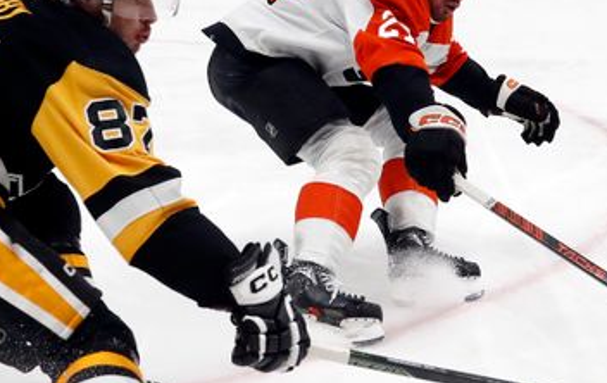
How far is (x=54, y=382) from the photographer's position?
1884mm

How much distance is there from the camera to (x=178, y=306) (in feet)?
9.37

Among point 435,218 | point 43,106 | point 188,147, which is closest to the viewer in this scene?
point 43,106

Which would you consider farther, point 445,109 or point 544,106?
point 544,106

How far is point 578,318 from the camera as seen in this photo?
2.69m

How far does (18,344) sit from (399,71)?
104 cm

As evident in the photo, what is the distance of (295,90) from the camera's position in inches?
110

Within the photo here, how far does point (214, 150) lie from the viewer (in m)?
4.36

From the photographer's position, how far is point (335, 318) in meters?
2.54

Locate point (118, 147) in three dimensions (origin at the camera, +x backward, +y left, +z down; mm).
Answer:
(-1823, 276, -66)

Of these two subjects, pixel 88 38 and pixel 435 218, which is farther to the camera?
pixel 435 218

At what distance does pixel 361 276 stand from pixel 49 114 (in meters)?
1.34

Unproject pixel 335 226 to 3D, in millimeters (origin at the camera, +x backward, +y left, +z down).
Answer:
(-2611, -71, 77)

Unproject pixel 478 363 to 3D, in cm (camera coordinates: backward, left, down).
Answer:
(-247, -37, 36)

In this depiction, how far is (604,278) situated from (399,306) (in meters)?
0.60

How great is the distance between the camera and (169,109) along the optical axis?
5.05m

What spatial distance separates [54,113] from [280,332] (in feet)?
1.53

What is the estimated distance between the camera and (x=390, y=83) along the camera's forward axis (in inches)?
99.5

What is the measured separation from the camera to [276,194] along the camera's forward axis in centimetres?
379

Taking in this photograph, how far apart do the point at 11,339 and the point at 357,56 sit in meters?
1.07

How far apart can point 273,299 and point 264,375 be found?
654 millimetres

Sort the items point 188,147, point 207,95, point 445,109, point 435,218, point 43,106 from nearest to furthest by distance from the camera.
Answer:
point 43,106, point 445,109, point 435,218, point 188,147, point 207,95
